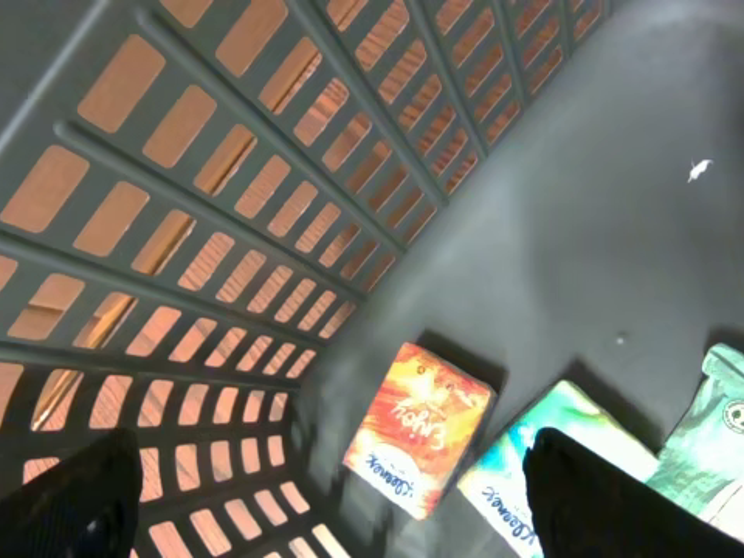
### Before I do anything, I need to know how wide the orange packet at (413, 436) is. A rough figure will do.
2 inches

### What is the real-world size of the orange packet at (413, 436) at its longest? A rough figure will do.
3 inches

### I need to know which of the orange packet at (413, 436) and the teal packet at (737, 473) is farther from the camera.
The orange packet

